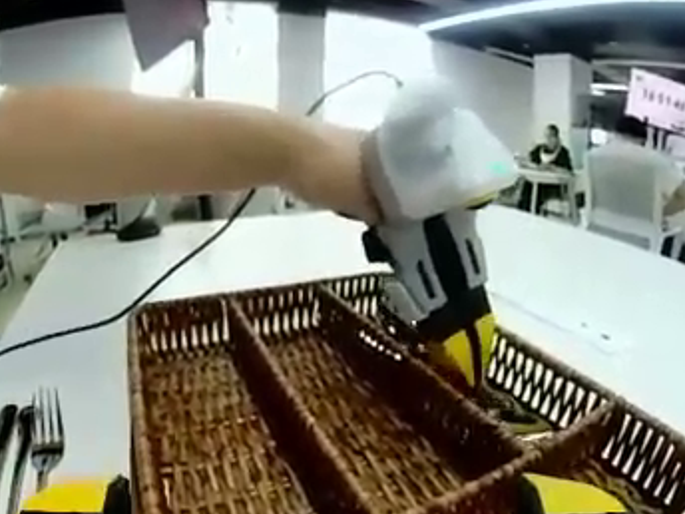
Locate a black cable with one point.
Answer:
[152, 287]

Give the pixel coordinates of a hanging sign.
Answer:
(664, 102)

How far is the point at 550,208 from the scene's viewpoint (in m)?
3.518

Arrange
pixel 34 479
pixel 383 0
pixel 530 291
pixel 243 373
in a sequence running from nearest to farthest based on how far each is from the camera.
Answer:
1. pixel 34 479
2. pixel 243 373
3. pixel 530 291
4. pixel 383 0

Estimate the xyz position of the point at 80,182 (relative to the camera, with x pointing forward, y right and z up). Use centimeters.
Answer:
(23.5, -16.8, 5.4)

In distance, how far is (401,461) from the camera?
0.224 metres

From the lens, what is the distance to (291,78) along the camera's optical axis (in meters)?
4.060

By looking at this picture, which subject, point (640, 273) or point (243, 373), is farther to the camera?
point (640, 273)

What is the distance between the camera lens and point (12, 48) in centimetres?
269.6

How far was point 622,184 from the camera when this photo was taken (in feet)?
5.392

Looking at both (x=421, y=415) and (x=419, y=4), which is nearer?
(x=421, y=415)

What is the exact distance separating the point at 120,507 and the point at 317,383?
22.7 cm

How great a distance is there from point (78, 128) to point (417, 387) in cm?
27.1

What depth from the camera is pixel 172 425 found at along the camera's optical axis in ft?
0.800

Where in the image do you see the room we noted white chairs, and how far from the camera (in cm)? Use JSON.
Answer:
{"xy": [630, 198], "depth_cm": 162.8}

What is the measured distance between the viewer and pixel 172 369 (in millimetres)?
307

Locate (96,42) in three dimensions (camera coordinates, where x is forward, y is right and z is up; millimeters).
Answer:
(3089, -2209, 2088)

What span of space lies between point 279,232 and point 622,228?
1.702m

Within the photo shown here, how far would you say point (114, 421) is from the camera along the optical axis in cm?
24.8

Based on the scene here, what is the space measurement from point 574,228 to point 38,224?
136.07 inches
